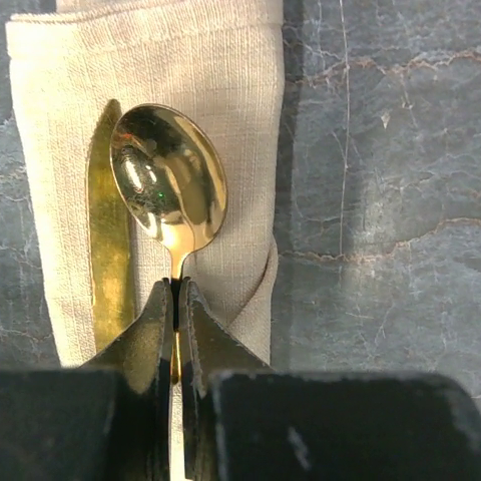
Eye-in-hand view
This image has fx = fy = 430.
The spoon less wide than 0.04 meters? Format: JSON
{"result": true}

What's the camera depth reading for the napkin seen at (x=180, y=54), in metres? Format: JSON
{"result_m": 0.129}

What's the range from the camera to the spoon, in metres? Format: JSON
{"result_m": 0.120}

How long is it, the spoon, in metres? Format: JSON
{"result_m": 0.044}

